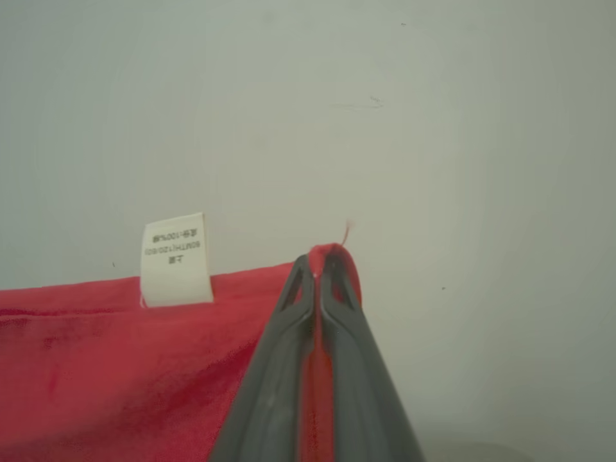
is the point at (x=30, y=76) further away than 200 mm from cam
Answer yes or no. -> yes
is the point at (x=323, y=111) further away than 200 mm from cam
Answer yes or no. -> yes
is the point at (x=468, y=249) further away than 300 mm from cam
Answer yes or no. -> yes
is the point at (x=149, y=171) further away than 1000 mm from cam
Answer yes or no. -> no
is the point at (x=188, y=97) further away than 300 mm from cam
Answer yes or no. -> yes
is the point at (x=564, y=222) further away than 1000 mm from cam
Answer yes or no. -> no
